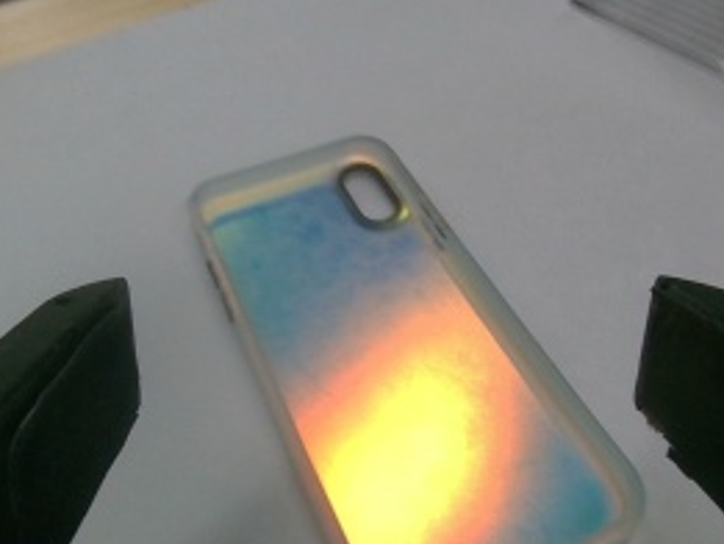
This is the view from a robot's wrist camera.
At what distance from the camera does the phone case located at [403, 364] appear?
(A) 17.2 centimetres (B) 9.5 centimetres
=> (A)
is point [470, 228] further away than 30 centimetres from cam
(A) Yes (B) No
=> (B)
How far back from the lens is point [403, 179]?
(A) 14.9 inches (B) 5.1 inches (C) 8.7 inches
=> (C)
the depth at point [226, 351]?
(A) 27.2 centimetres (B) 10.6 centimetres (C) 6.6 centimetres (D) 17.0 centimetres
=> (D)
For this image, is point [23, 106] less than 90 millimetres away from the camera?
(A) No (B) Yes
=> (A)
